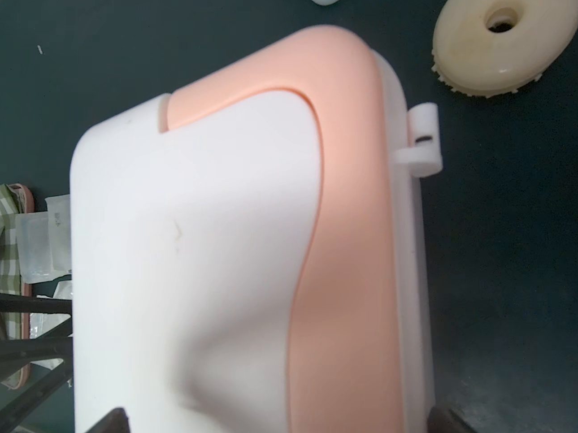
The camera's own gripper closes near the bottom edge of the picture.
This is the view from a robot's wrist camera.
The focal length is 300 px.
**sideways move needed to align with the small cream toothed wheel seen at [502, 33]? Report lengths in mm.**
129 mm to the right

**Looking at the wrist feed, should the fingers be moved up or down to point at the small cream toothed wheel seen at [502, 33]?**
up

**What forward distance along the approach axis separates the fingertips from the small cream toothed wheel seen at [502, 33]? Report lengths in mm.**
144 mm

